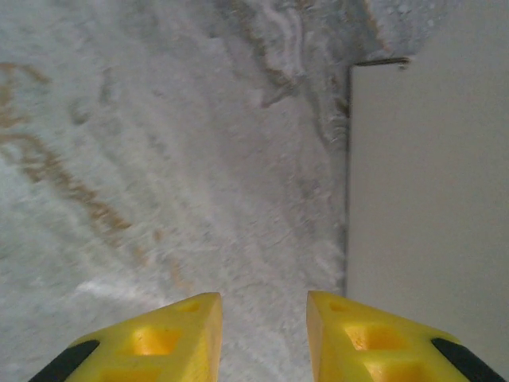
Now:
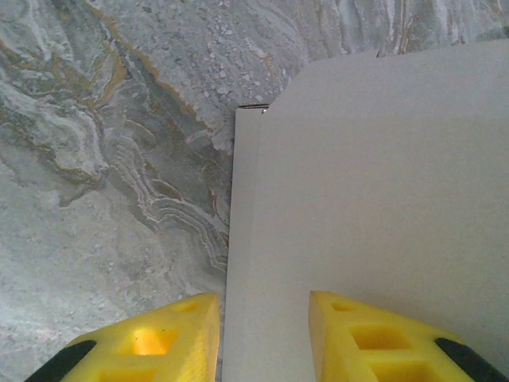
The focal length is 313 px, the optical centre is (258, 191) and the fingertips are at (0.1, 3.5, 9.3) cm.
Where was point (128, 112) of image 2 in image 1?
[327, 17]
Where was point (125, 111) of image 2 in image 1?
[325, 16]
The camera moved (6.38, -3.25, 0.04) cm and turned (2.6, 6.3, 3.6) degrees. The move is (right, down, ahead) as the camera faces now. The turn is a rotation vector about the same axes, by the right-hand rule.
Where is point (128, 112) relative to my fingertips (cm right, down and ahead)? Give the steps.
In image 1: (327, 17)
Lens distortion: small
Corrected for the turn = (327, 17) rotated by (-2.6, -6.3, -3.6) degrees = (280, 35)
Parallax in x = 280 - 128 = 152 px
Pixels from centre = 280 - 258 = 22 px
Depth = (focal length × move right - pixels from centre × move ahead) / parallax = (313 × 6.38 - 22 × 0.04) / 152 = (1996.94 - 0.88) / 152 = 1996.06 / 152 = 13.1 cm
Right of the camera = (x - centre x) × depth / focal length = (128 - 258) × 13.1 / 313 = -5.4 cm
Down from the camera = (y - centre y) × depth / focal length = (112 - 191) × 13.1 / 313 = -3.3 cm
Offset = (right, down, depth) - fingertips = (-5.4, -3.3, 13.1) - (0.1, 3.5, 9.3) = (-5.5, -6.8, 3.8) cm
Between the fingers? no
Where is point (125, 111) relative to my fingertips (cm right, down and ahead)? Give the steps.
In image 1: (325, 16)
Lens distortion: small
Corrected for the turn = (325, 16) rotated by (-2.6, -6.3, -3.6) degrees = (278, 34)
Parallax in x = 278 - 125 = 153 px
Pixels from centre = 278 - 258 = 20 px
Depth = (focal length × move right - pixels from centre × move ahead) / parallax = (313 × 6.38 - 20 × 0.04) / 153 = (1996.94 - 0.8) / 153 = 1996.14 / 153 = 13.0 cm
Right of the camera = (x - centre x) × depth / focal length = (125 - 258) × 13.0 / 313 = -5.5 cm
Down from the camera = (y - centre y) × depth / focal length = (111 - 191) × 13.0 / 313 = -3.3 cm
Offset = (right, down, depth) - fingertips = (-5.5, -3.3, 13.0) - (0.1, 3.5, 9.3) = (-5.6, -6.8, 3.7) cm
Between the fingers? no
